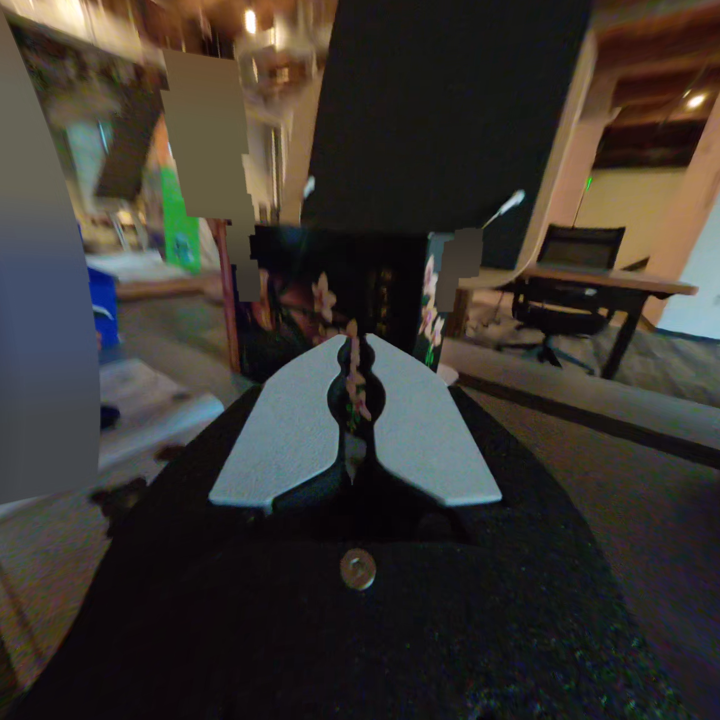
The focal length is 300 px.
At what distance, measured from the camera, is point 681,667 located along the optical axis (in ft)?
0.499

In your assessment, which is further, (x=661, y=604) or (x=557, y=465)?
(x=557, y=465)

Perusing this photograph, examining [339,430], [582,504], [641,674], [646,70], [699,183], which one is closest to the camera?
[641,674]

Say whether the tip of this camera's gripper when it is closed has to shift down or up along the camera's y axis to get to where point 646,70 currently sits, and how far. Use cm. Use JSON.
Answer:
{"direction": "up", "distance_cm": 357.2}

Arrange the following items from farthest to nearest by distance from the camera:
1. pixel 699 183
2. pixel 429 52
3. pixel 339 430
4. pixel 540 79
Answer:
pixel 699 183 > pixel 429 52 > pixel 540 79 > pixel 339 430

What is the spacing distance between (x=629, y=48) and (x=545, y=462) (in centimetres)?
568.5

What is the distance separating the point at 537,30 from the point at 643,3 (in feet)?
14.841

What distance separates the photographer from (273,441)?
0.250 ft

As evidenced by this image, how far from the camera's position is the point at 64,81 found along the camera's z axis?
4005 mm

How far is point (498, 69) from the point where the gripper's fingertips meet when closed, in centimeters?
32.4

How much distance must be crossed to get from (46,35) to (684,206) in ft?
24.165

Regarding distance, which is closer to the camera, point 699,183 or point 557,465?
point 557,465

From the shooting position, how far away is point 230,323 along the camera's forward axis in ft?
1.231

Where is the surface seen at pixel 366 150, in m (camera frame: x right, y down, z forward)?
(0.008, -0.247, 0.357)

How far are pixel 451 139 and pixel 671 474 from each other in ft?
1.281

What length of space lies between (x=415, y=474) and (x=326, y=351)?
58 mm

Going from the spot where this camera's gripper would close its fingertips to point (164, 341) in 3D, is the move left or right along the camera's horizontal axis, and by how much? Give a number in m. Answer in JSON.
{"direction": "left", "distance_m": 0.313}

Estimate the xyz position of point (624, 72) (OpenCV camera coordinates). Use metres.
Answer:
(3.343, -3.637, 3.822)

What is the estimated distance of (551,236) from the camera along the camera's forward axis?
218.0 cm

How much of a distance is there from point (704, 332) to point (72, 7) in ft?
24.750

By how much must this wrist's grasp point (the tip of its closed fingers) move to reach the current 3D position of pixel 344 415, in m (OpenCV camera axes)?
(-0.014, 0.066, 0.158)

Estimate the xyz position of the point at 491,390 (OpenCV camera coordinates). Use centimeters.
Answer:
(18.3, 4.3, 42.1)

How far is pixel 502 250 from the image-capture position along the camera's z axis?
0.291 m

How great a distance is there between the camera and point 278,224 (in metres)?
0.281

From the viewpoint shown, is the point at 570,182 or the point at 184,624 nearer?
the point at 184,624

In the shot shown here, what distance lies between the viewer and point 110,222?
3.701m

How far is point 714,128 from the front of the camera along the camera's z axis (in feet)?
10.937
